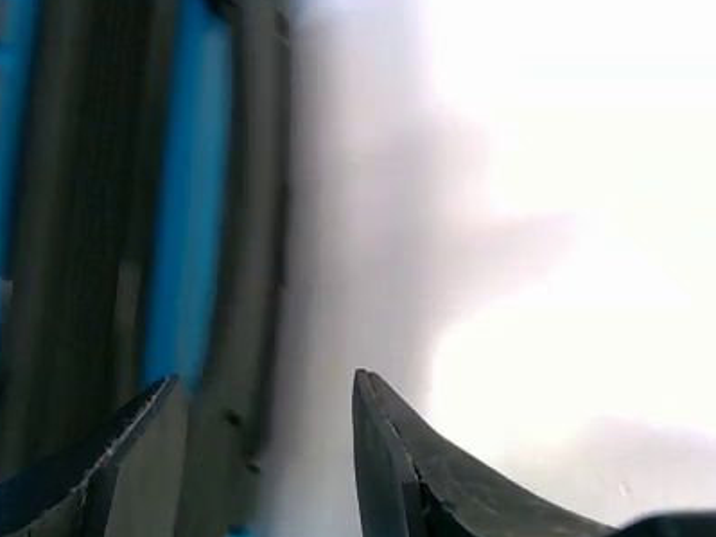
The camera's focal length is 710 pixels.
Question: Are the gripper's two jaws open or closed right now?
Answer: The gripper's jaws are open, with a gap between them.

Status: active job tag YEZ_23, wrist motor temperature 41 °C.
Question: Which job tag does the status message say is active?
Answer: The active job tag is YEZ_23.

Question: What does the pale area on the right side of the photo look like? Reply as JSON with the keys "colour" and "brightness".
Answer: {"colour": "white", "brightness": "very bright"}

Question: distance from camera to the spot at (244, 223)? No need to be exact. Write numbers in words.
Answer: twenty centimetres

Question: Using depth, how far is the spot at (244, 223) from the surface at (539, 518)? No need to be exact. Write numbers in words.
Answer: fourteen centimetres

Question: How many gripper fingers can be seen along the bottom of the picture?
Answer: Two fingers.

